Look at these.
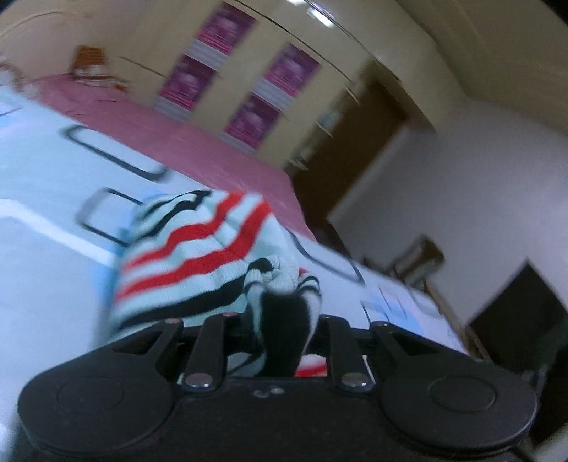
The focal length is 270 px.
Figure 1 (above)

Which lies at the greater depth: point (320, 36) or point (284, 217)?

Between point (320, 36) and point (284, 217), the one lying at greater depth is point (320, 36).

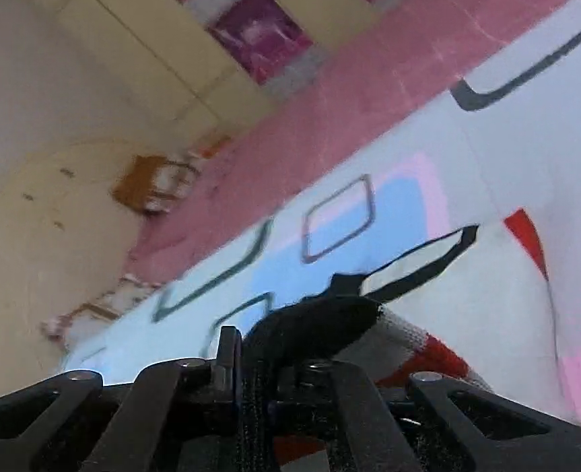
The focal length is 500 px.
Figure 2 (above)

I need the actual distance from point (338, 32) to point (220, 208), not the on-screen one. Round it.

The straight-line distance between point (338, 32) and point (220, 208) is 4 feet.

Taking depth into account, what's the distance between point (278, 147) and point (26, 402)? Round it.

The vector from point (278, 147) to point (26, 402) has a length of 5 feet.

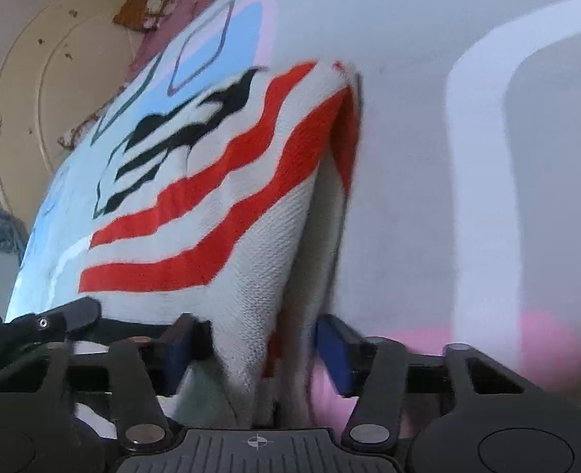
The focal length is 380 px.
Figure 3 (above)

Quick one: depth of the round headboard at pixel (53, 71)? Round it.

Measured from the camera, the round headboard at pixel (53, 71) is 4 feet away.

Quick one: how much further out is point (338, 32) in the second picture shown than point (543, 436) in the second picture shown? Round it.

From the viewpoint, point (338, 32) in the second picture shown is farther than point (543, 436) in the second picture shown by approximately 8 feet.

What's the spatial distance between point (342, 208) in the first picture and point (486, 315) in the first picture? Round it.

Measured in 3D, the distance from point (342, 208) in the first picture to point (486, 315) in the first picture is 7 feet.

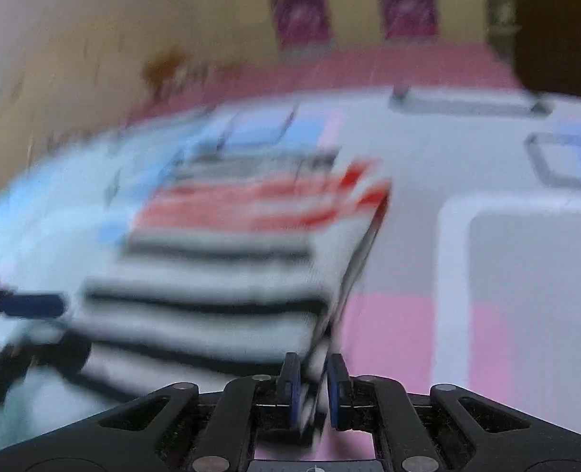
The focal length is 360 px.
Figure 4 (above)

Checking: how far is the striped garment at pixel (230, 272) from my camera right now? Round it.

Along the camera's viewing axis, the striped garment at pixel (230, 272) is 1 foot out.

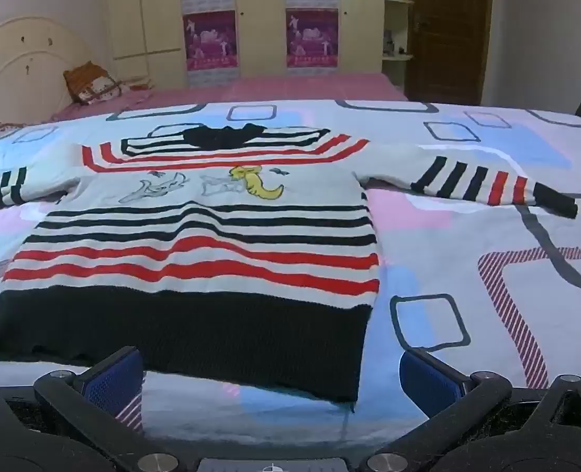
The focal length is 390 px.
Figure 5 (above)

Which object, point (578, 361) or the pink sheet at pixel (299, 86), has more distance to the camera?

Of the pair point (578, 361) and the pink sheet at pixel (299, 86), the one farther out is the pink sheet at pixel (299, 86).

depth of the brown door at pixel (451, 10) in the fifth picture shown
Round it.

The brown door at pixel (451, 10) in the fifth picture shown sits 9 feet from the camera.

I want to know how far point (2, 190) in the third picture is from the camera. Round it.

Point (2, 190) in the third picture sits 4 feet from the camera.

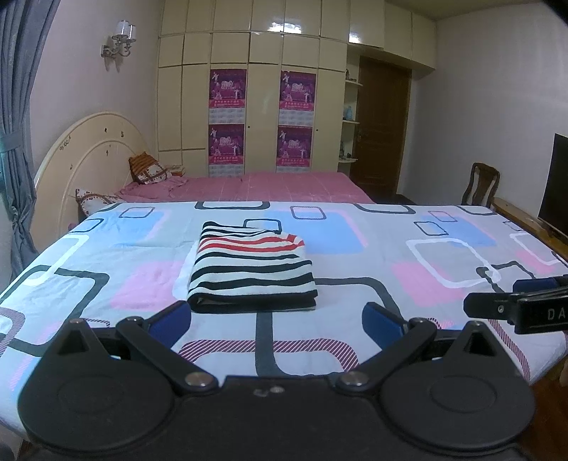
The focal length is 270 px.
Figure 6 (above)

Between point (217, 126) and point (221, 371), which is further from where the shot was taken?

Between point (221, 371) and point (217, 126), the more distant from the lens is point (217, 126).

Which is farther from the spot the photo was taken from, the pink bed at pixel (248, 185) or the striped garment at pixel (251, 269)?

From the camera's viewpoint, the farther of the pink bed at pixel (248, 185) and the striped garment at pixel (251, 269) is the pink bed.

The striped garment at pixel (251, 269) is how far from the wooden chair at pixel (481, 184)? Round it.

The 3D distance between the wooden chair at pixel (481, 184) and the striped garment at pixel (251, 269) comes to 9 feet.

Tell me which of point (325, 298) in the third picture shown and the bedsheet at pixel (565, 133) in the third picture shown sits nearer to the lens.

From the camera's viewpoint, the closer of point (325, 298) in the third picture shown and the bedsheet at pixel (565, 133) in the third picture shown is the bedsheet at pixel (565, 133) in the third picture shown.

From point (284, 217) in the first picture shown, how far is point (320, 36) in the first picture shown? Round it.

From point (284, 217) in the first picture shown to point (320, 36) in the first picture shown it is 6 feet.

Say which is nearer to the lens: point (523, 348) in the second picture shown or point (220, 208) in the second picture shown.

Looking at point (523, 348) in the second picture shown and point (220, 208) in the second picture shown, what sits nearer the lens is point (523, 348) in the second picture shown.

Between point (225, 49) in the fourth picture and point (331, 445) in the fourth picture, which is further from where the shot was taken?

Comparing how far point (331, 445) in the fourth picture and point (225, 49) in the fourth picture are from the camera, the farther is point (225, 49) in the fourth picture.

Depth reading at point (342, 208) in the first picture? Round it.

The z-distance from the camera to point (342, 208) in the first picture is 11 feet.

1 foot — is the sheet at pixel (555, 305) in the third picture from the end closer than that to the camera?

yes

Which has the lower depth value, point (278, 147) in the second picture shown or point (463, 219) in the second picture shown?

For point (278, 147) in the second picture shown versus point (463, 219) in the second picture shown, closer to the camera is point (463, 219) in the second picture shown.

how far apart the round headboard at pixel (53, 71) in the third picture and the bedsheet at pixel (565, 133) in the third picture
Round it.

The vector from the round headboard at pixel (53, 71) in the third picture to the bedsheet at pixel (565, 133) in the third picture has a length of 6 feet.

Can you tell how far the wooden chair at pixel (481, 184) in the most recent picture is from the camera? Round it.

From where the picture was taken, the wooden chair at pixel (481, 184) in the most recent picture is about 7 feet away.

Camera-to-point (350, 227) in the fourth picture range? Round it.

The z-distance from the camera to point (350, 227) in the fourth picture is 1 foot.

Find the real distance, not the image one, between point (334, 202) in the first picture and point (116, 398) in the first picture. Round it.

Point (116, 398) in the first picture lies at a distance from point (334, 202) in the first picture of about 11 feet.

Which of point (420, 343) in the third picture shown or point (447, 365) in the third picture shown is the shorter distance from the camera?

Looking at point (420, 343) in the third picture shown and point (447, 365) in the third picture shown, what sits nearer the lens is point (447, 365) in the third picture shown.

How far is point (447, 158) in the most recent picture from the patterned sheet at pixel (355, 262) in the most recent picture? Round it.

Point (447, 158) in the most recent picture and the patterned sheet at pixel (355, 262) in the most recent picture sit about 9 feet from each other.

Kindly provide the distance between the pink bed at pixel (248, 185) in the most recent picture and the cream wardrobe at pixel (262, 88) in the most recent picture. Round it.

A straight line from the pink bed at pixel (248, 185) in the most recent picture to the cream wardrobe at pixel (262, 88) in the most recent picture would be 4 feet long.

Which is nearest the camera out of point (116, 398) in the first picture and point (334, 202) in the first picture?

Weighing point (116, 398) in the first picture against point (334, 202) in the first picture for camera distance, the nearer is point (116, 398) in the first picture.

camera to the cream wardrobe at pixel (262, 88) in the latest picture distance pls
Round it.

The estimated depth of the cream wardrobe at pixel (262, 88) in the latest picture from the camera is 8 feet.

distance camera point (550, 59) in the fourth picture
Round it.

Seen from the camera, point (550, 59) in the fourth picture lies at a depth of 7 feet.

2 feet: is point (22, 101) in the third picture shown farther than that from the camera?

yes

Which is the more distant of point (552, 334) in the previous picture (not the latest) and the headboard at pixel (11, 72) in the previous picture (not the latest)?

Seen from the camera, of point (552, 334) in the previous picture (not the latest) and the headboard at pixel (11, 72) in the previous picture (not the latest) the further one is the headboard at pixel (11, 72) in the previous picture (not the latest).

